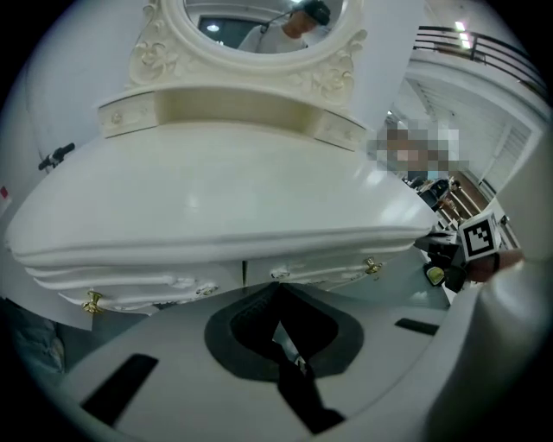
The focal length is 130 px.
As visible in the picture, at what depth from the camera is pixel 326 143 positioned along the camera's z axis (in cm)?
30.0

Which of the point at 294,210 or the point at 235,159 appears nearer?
the point at 294,210

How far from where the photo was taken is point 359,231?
92 mm

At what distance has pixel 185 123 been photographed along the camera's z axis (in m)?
0.215

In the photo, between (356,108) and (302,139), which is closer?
(302,139)

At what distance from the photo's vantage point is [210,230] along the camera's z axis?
65mm

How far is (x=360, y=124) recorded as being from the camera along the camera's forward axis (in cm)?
27.8

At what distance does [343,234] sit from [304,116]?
0.340 metres

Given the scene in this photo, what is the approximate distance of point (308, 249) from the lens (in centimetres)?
8.1

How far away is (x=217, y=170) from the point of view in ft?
0.352

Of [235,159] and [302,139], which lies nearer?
[235,159]

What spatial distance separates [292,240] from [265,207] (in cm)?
2.8

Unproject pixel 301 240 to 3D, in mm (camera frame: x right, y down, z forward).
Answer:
(14, 13, 77)

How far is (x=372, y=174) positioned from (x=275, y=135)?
0.685ft

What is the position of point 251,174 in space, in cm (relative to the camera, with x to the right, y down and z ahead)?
(-2.4, -3.9, 11.1)

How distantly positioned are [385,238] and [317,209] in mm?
86

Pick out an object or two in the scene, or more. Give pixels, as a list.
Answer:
- carved drawer fronts (302, 274)

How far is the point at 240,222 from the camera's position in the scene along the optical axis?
7.2 cm
